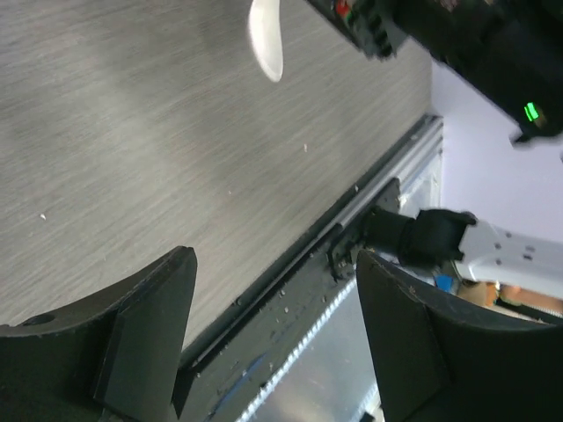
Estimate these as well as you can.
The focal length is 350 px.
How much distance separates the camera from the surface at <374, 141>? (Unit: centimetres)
The depth is 49 centimetres.
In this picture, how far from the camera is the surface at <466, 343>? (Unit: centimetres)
Around 6 centimetres.
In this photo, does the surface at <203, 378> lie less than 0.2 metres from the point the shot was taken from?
no
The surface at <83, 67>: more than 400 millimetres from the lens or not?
no
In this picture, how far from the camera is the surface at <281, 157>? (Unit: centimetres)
Looks like 35 centimetres.
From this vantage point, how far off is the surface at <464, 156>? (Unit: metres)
Approximately 0.69 metres.
